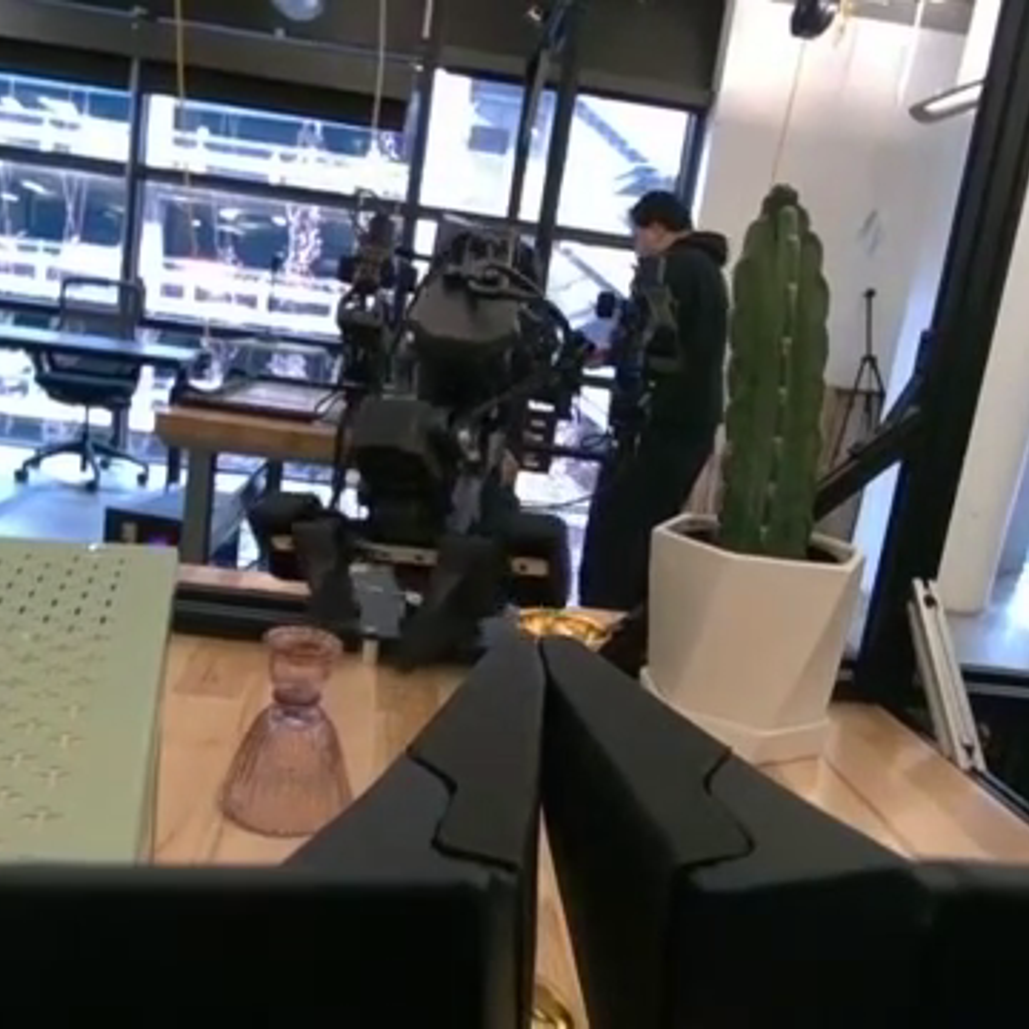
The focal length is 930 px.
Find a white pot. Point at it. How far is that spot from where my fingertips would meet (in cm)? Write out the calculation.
Where the fingertips would meet: pixel (543, 686), depth ≈ 11.0 cm
White pot: pixel (747, 613), depth ≈ 60.7 cm
Forward = object depth − fingertip depth = 60.7 − 11.0 = 49.7 cm
Right of the fingertips ≈ 18.0 cm
Down from the fingertips ≈ 3.9 cm
Distance = √(forward² + right² + down²) = √(49.7² + 18.0² + 3.9²) = 53.0 cm
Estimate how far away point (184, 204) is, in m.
4.451
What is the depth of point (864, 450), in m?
0.734
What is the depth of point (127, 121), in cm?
437.0
